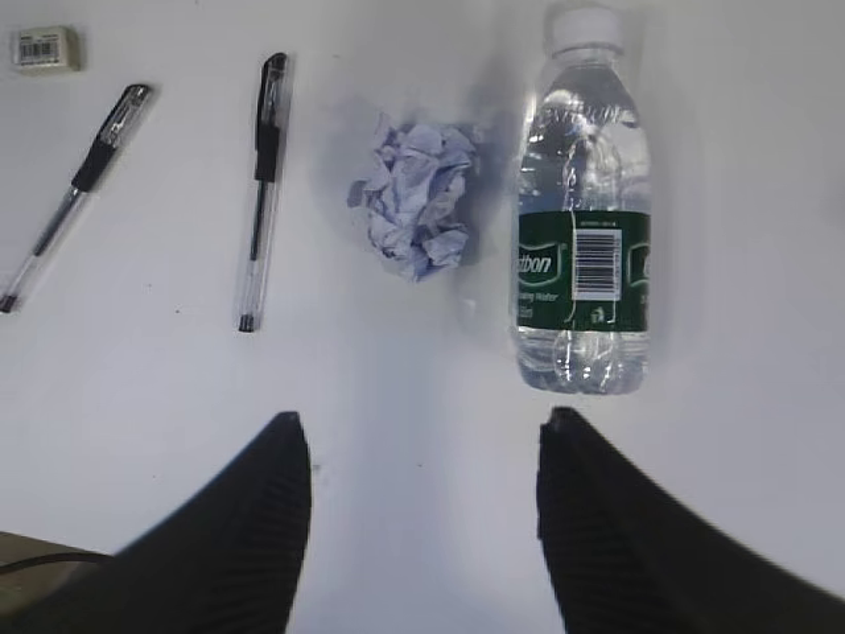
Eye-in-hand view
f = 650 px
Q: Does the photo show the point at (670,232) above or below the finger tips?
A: above
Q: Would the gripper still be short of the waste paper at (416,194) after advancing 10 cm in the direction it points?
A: yes
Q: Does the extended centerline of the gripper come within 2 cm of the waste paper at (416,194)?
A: yes
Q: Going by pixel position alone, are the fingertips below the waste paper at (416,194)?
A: yes
